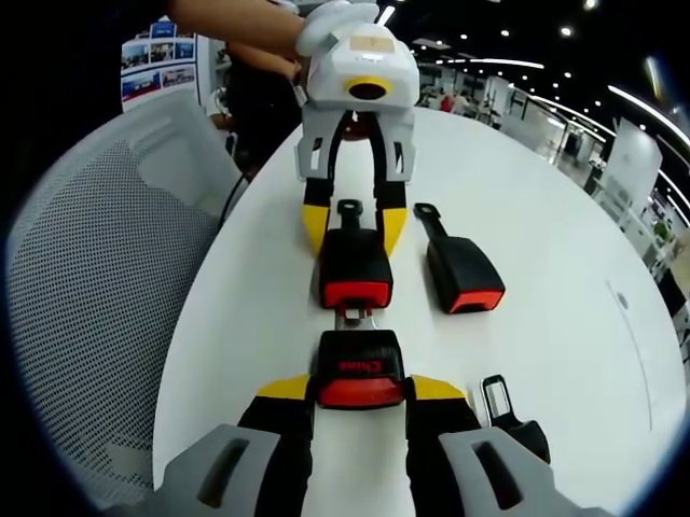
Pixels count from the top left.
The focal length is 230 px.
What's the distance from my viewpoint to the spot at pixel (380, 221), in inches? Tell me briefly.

7.7 inches.

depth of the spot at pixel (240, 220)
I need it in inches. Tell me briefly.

Looks like 9.6 inches.

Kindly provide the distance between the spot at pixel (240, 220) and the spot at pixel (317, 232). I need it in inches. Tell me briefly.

About 4.7 inches, straight-line.

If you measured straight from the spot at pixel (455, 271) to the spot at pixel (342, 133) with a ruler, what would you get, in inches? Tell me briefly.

~5.5 inches

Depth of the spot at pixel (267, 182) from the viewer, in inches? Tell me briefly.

The spot at pixel (267, 182) sits about 12.2 inches away.

